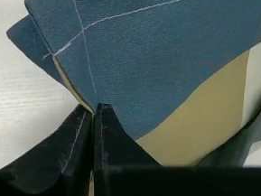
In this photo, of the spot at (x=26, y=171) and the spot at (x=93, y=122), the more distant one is the spot at (x=93, y=122).
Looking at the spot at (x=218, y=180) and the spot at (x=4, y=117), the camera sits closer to the spot at (x=218, y=180).
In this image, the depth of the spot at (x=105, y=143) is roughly 98 mm.
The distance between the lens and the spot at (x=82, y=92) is 146 mm.
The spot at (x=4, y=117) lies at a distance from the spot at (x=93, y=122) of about 265 mm.
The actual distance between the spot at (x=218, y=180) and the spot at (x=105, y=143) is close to 65 mm.
